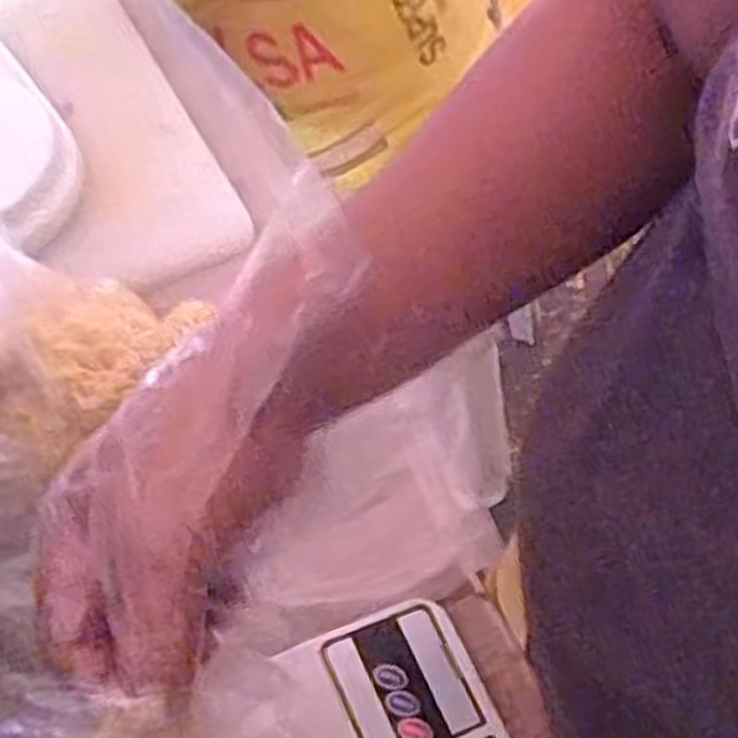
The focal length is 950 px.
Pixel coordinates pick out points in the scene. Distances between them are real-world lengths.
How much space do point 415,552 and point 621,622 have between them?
22.3 cm

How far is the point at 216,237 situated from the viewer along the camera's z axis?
632 mm

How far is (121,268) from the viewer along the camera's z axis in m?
0.613

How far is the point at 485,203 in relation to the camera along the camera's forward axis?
0.321m

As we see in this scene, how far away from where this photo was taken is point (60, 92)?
68.2 centimetres

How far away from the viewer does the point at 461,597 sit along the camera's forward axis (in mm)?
482

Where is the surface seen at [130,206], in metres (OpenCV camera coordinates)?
(-0.143, -0.096, 0.643)

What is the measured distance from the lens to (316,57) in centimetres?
82.3

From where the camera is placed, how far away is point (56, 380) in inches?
19.28

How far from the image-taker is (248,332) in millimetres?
305

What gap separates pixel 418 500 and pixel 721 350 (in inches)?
10.08

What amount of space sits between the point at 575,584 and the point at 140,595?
0.129 metres

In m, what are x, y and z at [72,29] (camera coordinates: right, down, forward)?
(-0.187, -0.216, 0.706)

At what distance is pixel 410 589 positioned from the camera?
0.464 meters

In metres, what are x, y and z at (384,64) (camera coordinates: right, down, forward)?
(0.019, -0.250, 0.853)

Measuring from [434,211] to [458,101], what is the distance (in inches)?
1.56

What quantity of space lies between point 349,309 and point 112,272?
0.330m

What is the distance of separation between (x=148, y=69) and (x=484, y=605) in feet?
1.435
